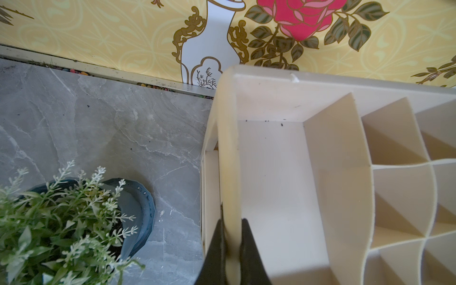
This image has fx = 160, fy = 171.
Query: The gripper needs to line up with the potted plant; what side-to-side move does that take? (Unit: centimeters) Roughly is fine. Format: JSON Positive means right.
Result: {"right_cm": -15}
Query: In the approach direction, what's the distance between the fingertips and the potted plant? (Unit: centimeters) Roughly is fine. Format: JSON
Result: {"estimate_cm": 4}
